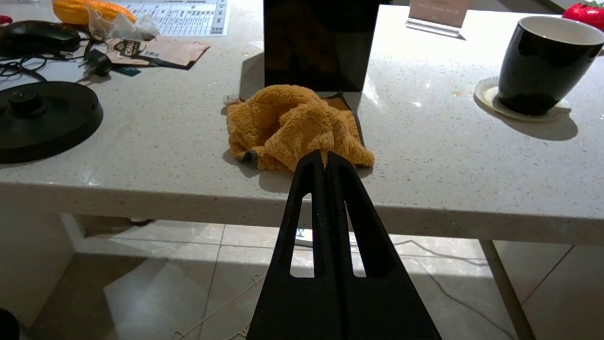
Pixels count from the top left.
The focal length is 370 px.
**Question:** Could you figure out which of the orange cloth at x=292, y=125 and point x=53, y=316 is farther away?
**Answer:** Farther: point x=53, y=316

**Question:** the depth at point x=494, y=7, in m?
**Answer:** It's about 1.357 m away.

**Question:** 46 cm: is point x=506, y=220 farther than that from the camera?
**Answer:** no

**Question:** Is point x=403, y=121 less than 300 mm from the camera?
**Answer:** no

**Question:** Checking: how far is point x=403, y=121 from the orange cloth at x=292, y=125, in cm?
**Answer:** About 18.5 cm.

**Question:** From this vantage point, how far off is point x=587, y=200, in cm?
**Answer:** Somewhere near 35.0 cm.

